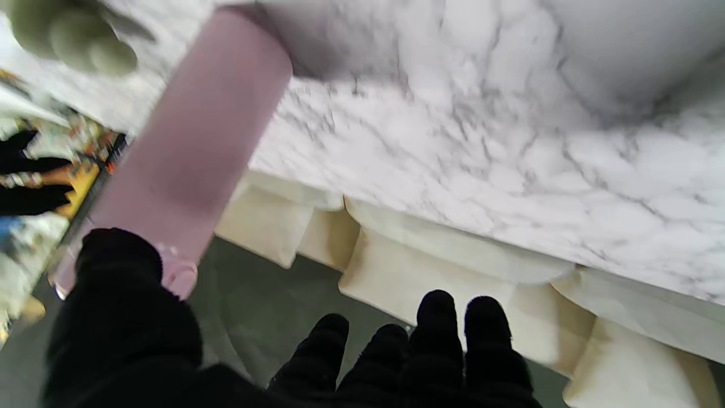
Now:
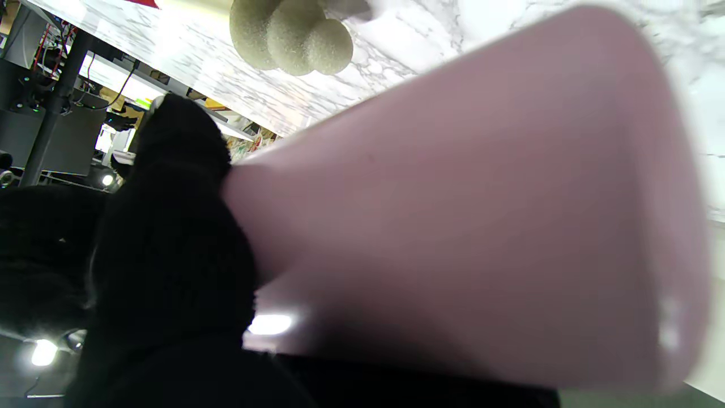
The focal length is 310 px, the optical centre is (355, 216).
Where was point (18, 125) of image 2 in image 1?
out of view
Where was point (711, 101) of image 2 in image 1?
[362, 138]
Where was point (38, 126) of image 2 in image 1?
out of view
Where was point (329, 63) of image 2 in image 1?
[113, 71]
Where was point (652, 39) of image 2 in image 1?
[317, 99]
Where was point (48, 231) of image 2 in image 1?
out of view
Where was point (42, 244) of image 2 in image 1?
out of view
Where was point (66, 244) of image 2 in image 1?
out of view
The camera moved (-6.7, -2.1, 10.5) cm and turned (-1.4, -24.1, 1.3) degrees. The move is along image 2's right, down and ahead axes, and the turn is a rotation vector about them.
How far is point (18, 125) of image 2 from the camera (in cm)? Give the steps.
Same point in image 1: out of view, so can't triangulate
Depth ~ 79.3 cm
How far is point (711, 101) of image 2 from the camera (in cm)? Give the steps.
Same point in image 1: (362, 138)
Lens distortion: too large to triangulate
Depth ~ 16.2 cm
